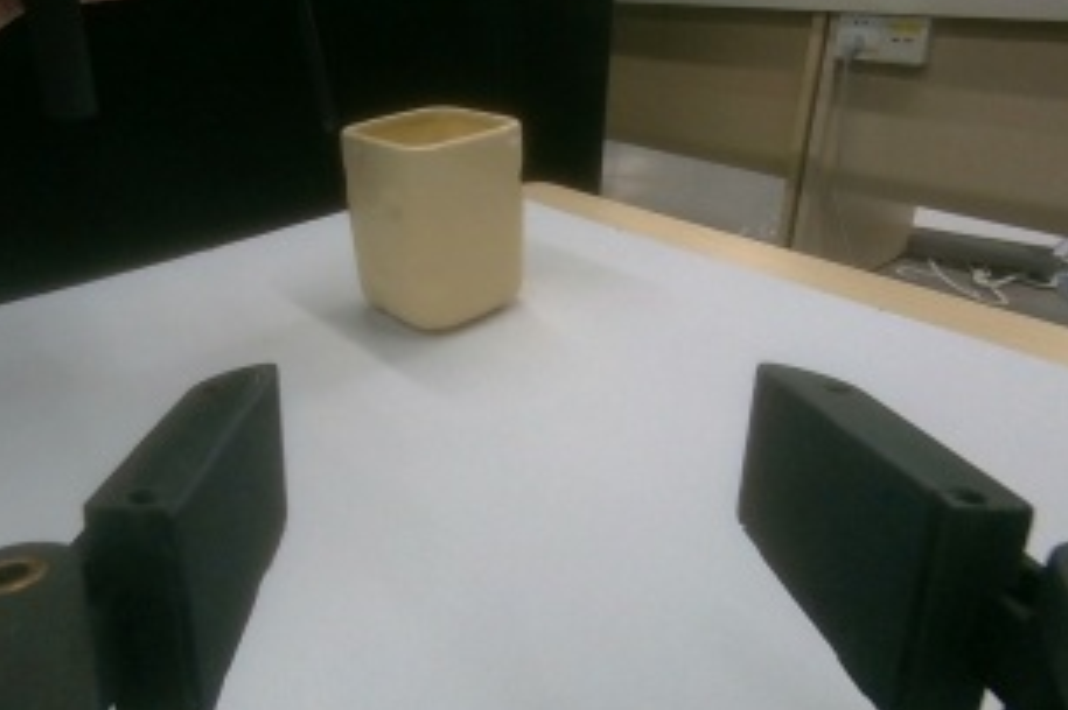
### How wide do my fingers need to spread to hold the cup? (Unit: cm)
10

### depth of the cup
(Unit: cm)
39

